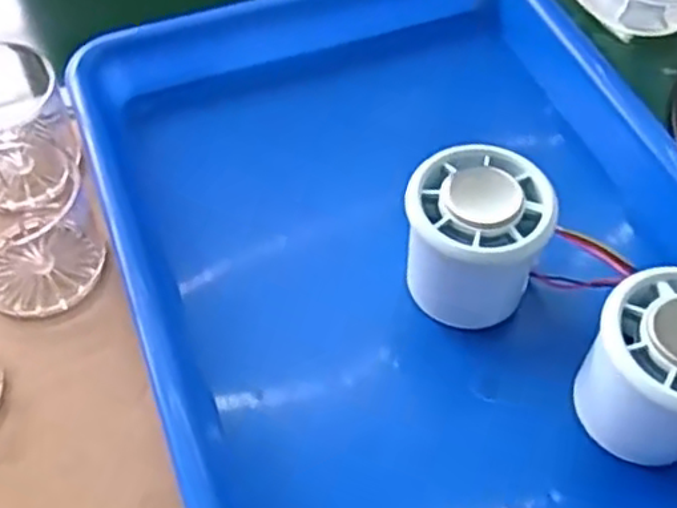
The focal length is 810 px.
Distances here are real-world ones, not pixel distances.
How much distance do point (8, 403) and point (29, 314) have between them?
1.63 inches

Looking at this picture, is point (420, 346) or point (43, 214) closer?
point (420, 346)

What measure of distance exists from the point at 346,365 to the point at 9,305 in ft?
0.489

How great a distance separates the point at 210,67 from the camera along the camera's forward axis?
0.437 meters

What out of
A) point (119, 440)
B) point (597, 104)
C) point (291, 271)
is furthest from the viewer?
point (597, 104)

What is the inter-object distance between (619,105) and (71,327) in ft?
0.904

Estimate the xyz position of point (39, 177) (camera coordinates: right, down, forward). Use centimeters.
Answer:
(-14.5, -3.7, 39.3)

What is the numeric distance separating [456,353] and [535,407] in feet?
0.126

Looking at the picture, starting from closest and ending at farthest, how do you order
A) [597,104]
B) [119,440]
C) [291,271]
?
[119,440] < [291,271] < [597,104]

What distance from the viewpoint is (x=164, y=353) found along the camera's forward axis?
30.7 centimetres

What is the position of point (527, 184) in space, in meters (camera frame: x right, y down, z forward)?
(0.074, -0.027, 0.319)

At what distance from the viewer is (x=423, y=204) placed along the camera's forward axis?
1.024 feet

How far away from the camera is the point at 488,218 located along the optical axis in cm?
30.7

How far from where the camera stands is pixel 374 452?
303 mm

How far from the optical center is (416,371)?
0.330 meters

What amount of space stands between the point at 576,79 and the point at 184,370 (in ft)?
0.810

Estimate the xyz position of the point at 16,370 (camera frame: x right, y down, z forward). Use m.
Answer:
(-0.133, 0.048, 0.333)

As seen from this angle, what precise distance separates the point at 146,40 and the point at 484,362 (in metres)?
0.236

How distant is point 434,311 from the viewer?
1.130 ft

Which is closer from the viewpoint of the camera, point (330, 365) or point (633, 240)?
point (330, 365)

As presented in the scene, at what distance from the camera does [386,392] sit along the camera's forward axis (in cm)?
32.2

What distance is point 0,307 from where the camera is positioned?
34.9cm

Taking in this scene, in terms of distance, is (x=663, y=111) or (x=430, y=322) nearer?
(x=430, y=322)
